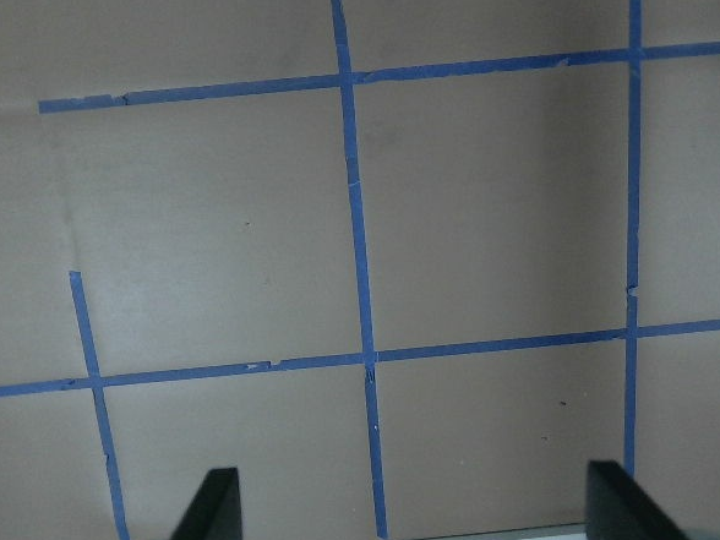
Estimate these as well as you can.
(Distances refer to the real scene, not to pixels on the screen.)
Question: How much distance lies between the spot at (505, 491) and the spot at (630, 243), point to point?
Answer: Straight-line distance, the spot at (505, 491) to the spot at (630, 243): 0.260 meters.

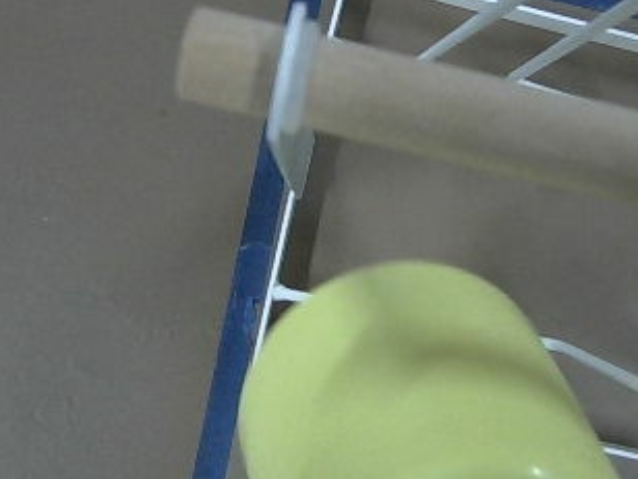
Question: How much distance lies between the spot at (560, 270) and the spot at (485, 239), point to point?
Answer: Straight-line distance, the spot at (560, 270) to the spot at (485, 239): 0.026 meters.

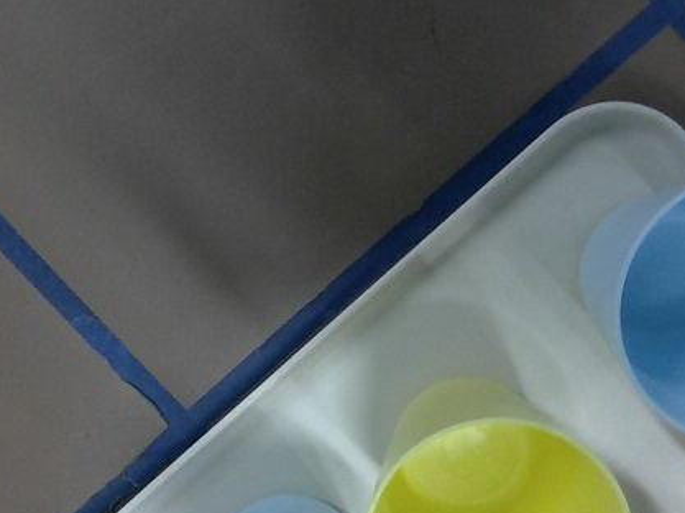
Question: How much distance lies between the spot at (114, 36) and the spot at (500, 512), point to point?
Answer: Straight-line distance, the spot at (114, 36) to the spot at (500, 512): 0.212 meters.

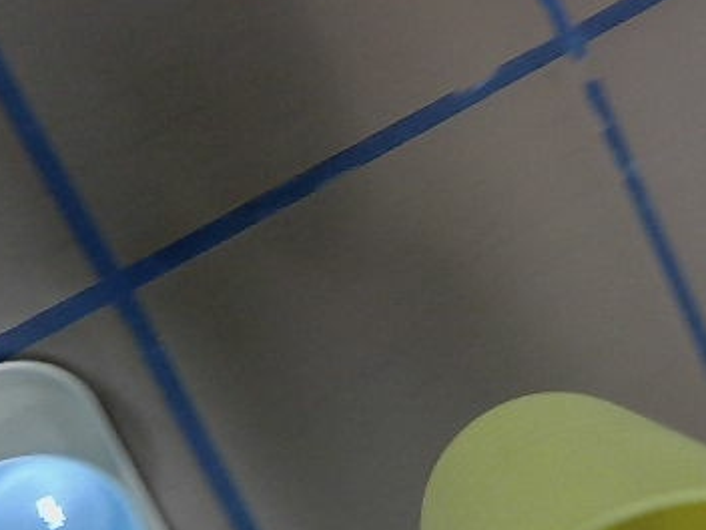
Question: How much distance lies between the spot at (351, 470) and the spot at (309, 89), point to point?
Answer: Straight-line distance, the spot at (351, 470) to the spot at (309, 89): 0.186 meters.

